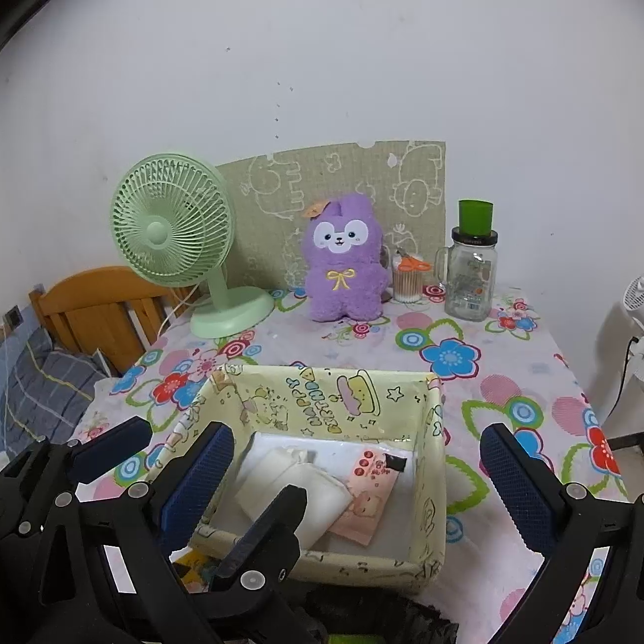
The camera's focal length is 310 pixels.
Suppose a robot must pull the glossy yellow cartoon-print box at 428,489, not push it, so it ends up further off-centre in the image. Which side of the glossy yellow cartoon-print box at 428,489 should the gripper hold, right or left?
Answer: right
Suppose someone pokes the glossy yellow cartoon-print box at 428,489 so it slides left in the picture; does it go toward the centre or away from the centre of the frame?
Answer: toward the centre
